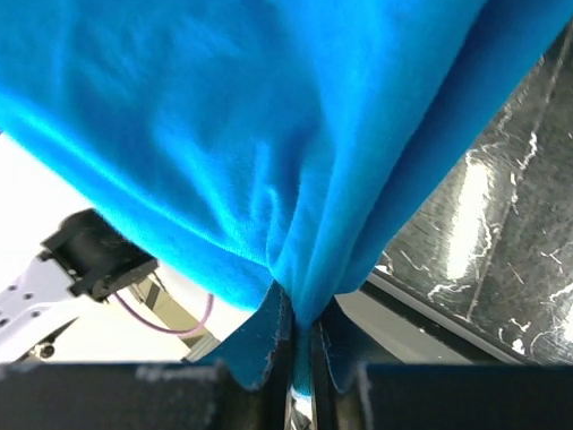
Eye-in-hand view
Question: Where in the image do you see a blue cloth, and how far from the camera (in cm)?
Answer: (258, 109), 14.7 centimetres

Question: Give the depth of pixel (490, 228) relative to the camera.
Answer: 21.9 centimetres

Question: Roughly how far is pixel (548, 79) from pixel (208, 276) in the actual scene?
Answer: 14.3 centimetres

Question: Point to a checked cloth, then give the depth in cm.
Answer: The camera can't see the checked cloth from here.

